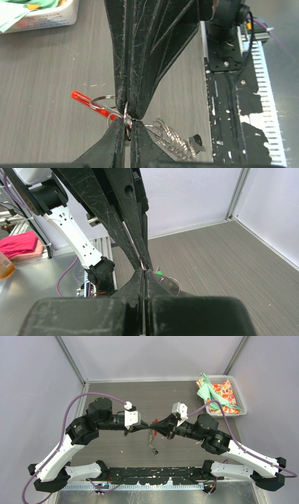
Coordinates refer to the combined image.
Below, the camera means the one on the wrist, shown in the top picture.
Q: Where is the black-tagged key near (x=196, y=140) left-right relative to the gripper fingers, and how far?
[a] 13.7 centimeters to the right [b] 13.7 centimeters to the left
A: a
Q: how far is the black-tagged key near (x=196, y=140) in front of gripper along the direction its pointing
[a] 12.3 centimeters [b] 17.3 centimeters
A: b
